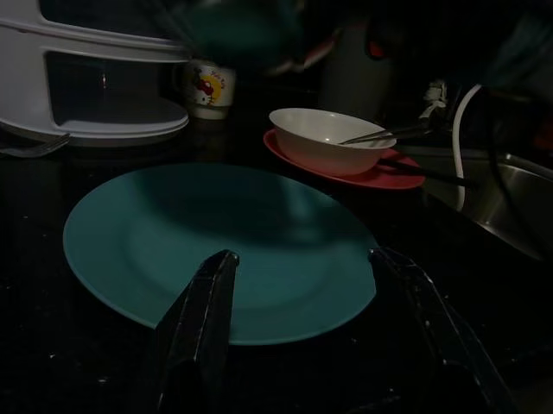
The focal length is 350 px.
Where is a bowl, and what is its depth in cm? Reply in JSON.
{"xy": [321, 133], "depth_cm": 47.1}
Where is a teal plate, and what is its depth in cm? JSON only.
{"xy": [141, 233], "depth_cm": 24.3}
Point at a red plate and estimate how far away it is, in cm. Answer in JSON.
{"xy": [384, 177], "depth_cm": 43.3}
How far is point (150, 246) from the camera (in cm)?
23.5
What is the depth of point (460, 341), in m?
0.069
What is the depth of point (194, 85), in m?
0.514
